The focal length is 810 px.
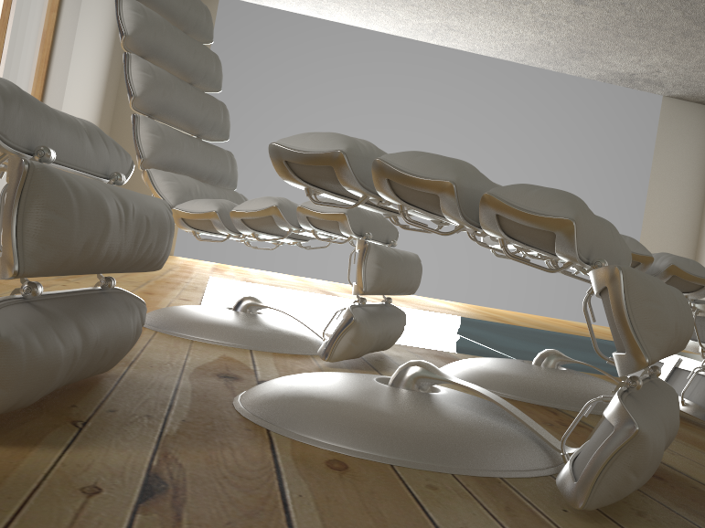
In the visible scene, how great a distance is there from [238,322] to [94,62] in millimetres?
4669

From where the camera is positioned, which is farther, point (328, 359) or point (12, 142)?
point (328, 359)

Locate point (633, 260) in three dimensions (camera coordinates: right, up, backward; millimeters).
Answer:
(640, 7, -1827)

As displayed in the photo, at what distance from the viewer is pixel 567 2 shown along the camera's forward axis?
6.04m

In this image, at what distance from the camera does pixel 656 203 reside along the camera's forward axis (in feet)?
27.0

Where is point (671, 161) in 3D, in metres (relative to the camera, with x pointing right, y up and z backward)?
(3.30, 1.06, -8.24)

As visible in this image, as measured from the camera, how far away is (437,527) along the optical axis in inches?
32.7

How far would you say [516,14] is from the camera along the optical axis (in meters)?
6.52

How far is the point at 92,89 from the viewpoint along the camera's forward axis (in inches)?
244

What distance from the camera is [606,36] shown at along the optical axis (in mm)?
6657

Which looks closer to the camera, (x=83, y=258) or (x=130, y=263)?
(x=83, y=258)

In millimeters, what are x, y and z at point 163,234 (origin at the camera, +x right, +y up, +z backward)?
(-284, 45, -1230)

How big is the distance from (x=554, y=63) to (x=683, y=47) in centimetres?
140

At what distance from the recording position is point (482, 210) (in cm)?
102

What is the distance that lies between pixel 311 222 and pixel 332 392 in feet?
2.48

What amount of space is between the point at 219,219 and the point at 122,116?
5.84 metres

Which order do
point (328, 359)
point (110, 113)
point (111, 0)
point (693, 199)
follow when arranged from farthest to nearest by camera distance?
point (693, 199)
point (110, 113)
point (111, 0)
point (328, 359)

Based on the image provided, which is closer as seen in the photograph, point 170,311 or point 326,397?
point 326,397

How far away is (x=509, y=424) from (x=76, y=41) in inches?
193

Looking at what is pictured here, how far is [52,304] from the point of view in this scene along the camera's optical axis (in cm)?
103

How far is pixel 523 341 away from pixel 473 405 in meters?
2.67

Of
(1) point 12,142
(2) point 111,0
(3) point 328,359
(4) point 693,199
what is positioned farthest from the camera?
(4) point 693,199

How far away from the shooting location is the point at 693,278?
181cm
